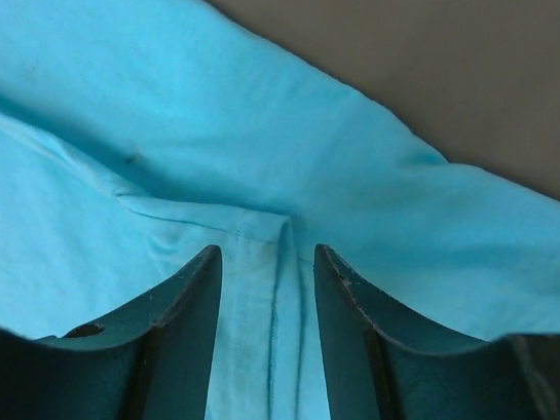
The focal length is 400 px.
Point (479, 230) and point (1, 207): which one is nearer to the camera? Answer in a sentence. The closer one is point (479, 230).
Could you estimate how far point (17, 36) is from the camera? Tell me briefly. Looks like 18.9 centimetres.
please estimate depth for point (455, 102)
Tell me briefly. 16.0 centimetres, roughly.
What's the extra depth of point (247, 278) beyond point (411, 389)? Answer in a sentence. It's 13.6 centimetres deeper.
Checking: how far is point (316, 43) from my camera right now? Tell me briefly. Maybe 16.5 centimetres.
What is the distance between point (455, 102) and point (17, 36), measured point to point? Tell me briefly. Estimated: 20.3 centimetres.
